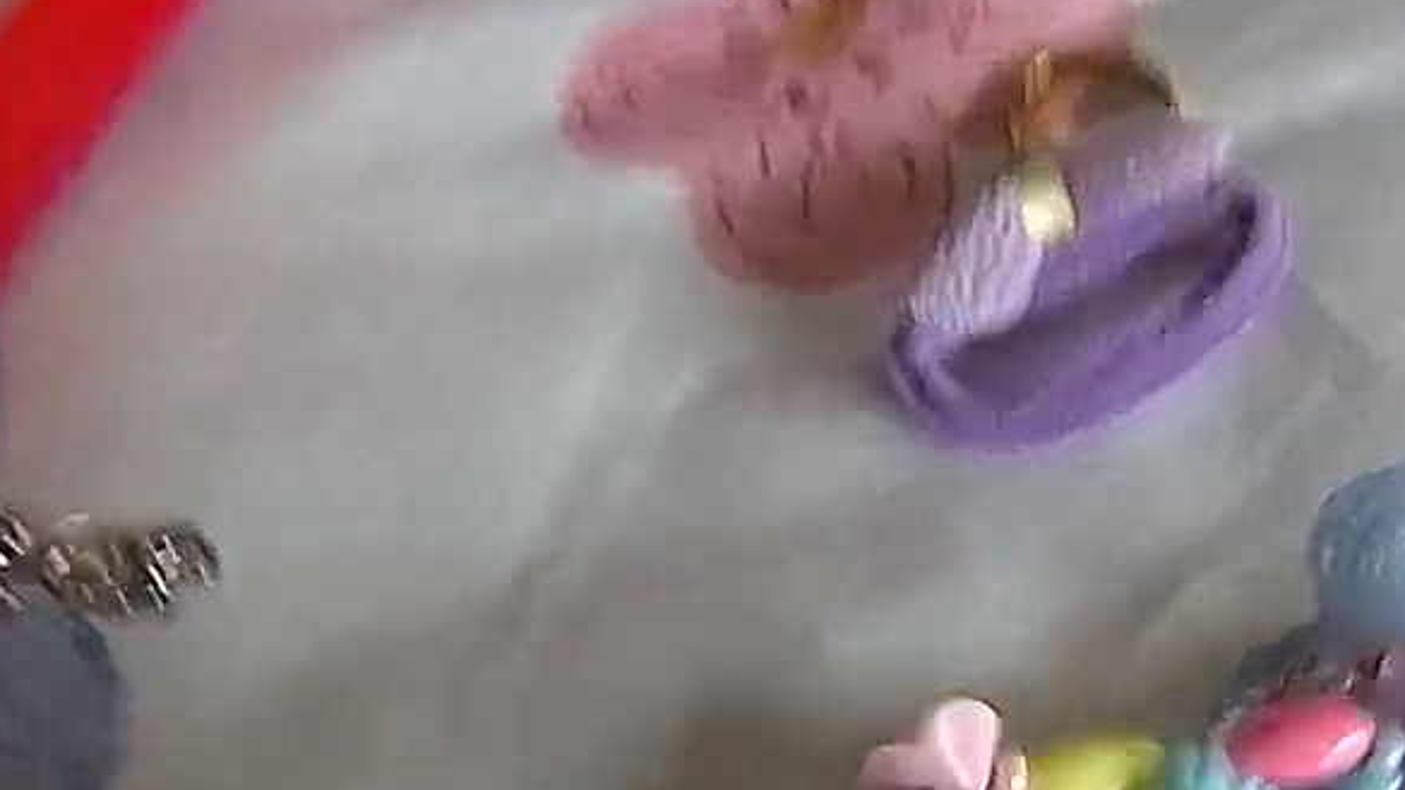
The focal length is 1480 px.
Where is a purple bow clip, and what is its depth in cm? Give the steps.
Location: (1024, 337)
Edge pixels: (897, 394), (1252, 182)
Size in the image = √((1252 − 897)² + (394 − 182)²) = 413 px
Real size ≈ 4.9 cm
Distance = focal length × real size / size in the image = 1480 × 4.9 / 413 = 17.6 cm
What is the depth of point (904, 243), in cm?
19.0
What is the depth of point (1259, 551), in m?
0.150
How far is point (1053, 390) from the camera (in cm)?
16.3
